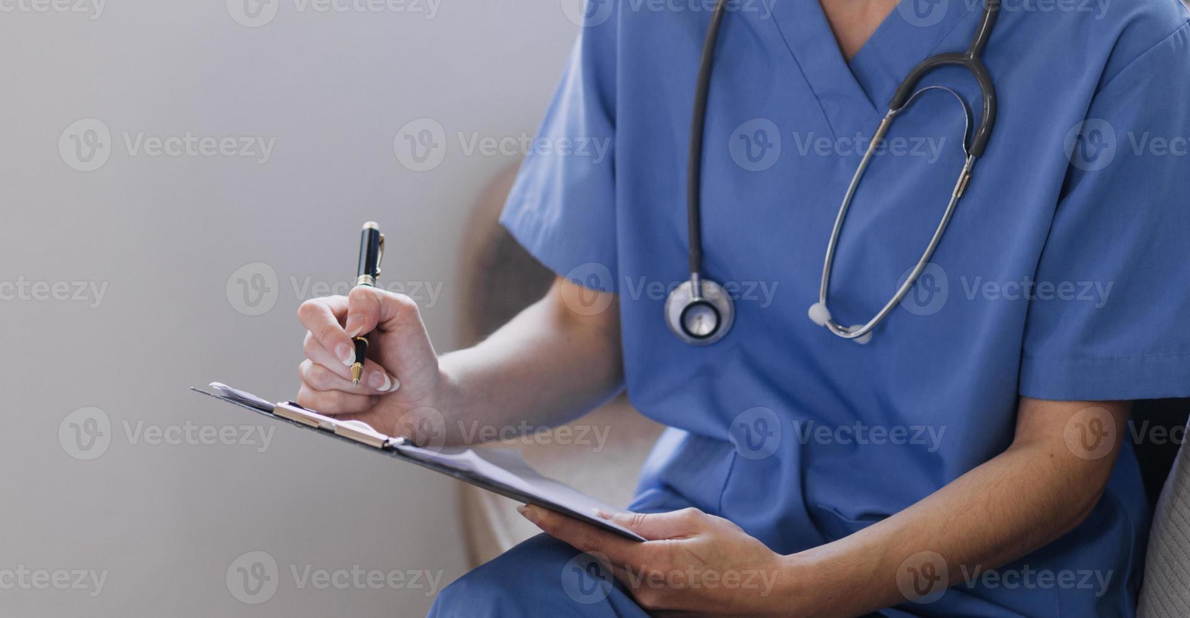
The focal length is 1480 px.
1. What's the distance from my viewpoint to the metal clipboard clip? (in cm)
95.0 centimetres
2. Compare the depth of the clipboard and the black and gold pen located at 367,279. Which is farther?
The black and gold pen
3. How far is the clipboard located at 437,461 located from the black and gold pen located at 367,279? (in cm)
24.3 centimetres
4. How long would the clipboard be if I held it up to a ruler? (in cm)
30.5 centimetres
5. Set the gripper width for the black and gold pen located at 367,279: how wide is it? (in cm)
1.4 centimetres
